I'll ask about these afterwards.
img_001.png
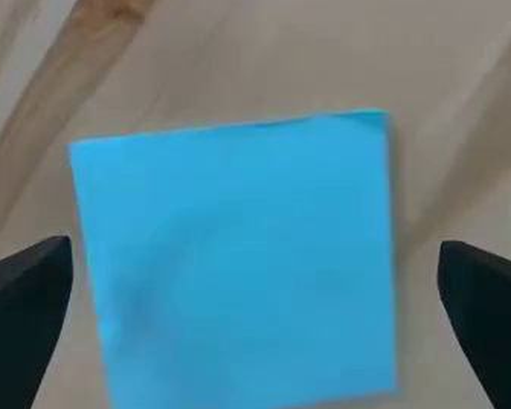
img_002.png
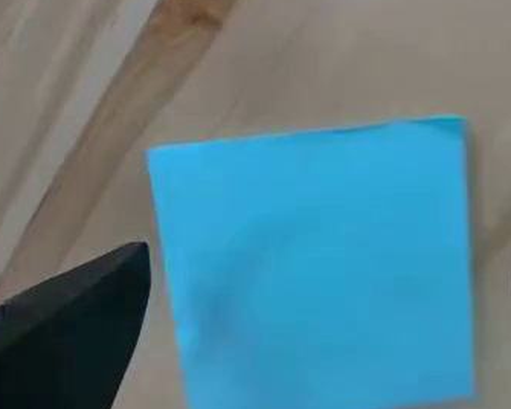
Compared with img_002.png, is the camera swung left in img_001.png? No
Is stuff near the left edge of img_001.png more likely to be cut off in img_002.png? No
